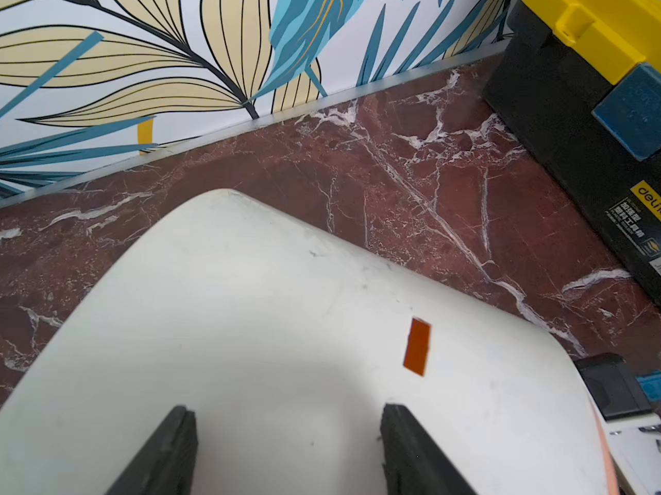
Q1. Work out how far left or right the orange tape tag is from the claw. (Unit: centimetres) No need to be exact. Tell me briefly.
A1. 4 cm to the right, approximately.

